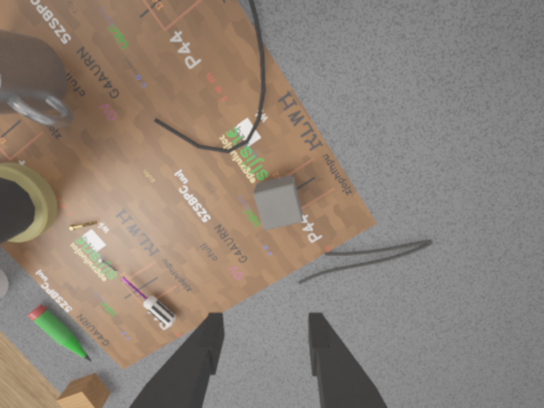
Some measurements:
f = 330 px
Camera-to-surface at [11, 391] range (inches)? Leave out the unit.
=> 66.2
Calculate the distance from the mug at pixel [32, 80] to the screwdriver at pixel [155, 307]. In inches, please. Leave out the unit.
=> 10.7
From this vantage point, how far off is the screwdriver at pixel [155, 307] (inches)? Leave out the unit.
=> 16.1
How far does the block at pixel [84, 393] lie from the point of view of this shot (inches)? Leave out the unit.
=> 17.2
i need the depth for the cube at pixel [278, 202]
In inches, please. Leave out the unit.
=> 13.0
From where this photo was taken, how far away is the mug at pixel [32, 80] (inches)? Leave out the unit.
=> 11.7
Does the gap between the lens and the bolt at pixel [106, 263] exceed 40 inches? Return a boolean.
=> false
